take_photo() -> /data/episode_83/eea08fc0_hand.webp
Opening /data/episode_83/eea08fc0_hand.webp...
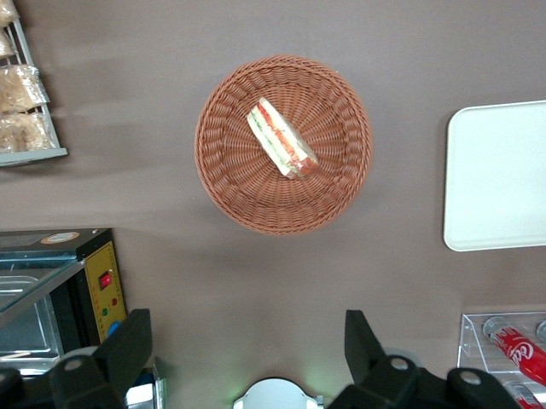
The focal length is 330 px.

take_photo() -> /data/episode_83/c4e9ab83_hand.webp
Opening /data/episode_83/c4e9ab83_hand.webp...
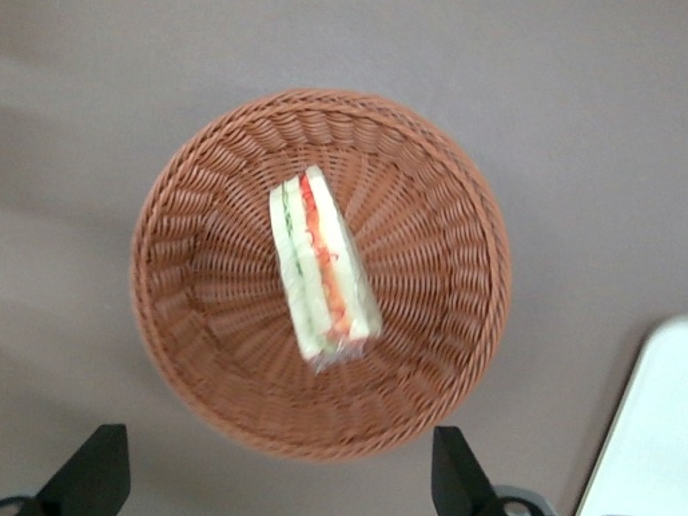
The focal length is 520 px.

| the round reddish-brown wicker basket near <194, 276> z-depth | 44.1 cm |
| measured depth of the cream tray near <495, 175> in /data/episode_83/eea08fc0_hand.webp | 59.7 cm |
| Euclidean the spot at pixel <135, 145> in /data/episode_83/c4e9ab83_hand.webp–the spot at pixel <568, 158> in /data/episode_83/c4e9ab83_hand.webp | 36.3 cm |
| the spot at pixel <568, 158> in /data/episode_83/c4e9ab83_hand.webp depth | 44.0 cm |
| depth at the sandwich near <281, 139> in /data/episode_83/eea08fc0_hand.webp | 49.5 cm |
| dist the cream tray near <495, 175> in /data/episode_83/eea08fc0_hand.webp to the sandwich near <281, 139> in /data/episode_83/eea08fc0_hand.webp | 40.5 cm |
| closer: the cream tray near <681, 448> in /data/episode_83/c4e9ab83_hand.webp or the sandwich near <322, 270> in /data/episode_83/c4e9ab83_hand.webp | the sandwich |
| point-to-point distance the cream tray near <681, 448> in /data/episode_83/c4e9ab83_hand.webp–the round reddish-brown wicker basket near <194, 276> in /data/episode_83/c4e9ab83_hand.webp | 46.7 cm |
